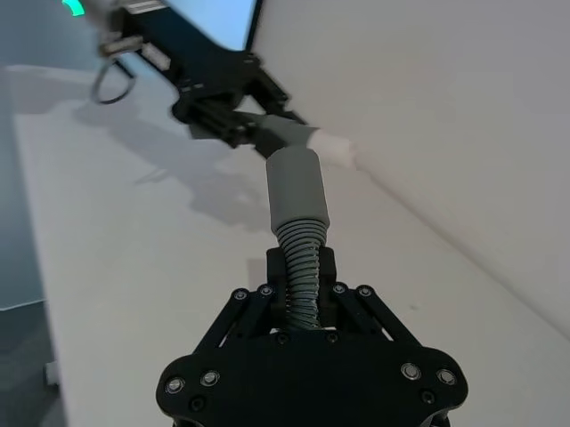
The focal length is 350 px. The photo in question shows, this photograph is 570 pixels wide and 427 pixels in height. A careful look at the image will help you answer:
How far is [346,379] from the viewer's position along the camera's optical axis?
102 mm

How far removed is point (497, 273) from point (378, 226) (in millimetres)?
155

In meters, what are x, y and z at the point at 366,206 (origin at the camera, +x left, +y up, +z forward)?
(-0.111, 0.009, 0.490)

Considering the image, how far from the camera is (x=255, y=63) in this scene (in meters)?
0.254

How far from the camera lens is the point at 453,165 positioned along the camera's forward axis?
43.9cm

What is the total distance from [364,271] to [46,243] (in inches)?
12.02

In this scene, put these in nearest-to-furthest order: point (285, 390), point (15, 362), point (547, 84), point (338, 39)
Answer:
point (285, 390) → point (547, 84) → point (338, 39) → point (15, 362)

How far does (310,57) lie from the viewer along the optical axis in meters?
0.589

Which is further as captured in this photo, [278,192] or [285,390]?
[278,192]

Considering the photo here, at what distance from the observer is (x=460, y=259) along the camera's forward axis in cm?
44.4

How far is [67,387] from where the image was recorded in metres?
0.216

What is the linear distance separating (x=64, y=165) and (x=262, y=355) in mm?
368

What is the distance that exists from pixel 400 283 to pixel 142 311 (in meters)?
0.262

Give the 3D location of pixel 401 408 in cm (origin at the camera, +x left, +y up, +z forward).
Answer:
(-3.1, -5.3, 9.5)

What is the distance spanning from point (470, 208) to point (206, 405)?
1.413 ft

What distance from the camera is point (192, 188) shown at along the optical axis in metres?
0.416

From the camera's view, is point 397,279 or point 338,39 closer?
point 397,279

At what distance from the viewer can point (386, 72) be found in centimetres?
47.6

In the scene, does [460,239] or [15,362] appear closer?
[460,239]

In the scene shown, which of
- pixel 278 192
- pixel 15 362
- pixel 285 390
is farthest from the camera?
pixel 15 362

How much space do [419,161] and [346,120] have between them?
14.1 centimetres

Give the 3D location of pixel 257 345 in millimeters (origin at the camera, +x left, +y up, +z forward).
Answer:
(9, -43, 113)

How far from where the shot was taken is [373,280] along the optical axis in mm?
376
